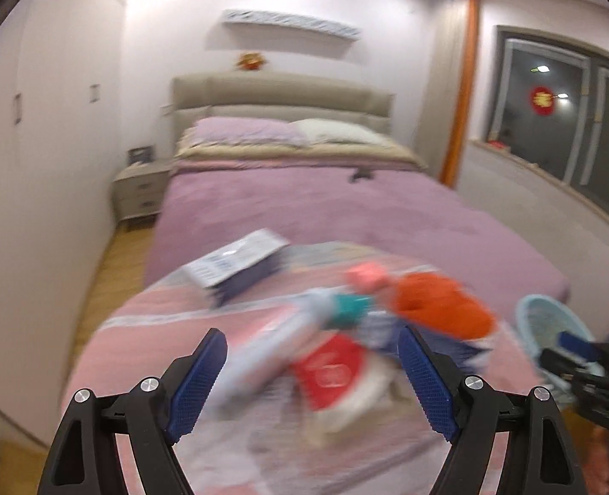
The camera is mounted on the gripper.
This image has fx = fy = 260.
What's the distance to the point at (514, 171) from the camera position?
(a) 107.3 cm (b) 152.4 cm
b
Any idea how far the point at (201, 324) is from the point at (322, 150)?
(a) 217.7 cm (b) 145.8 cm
b
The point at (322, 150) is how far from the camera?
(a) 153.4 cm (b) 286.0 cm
a
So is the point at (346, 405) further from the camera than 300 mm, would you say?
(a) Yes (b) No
b
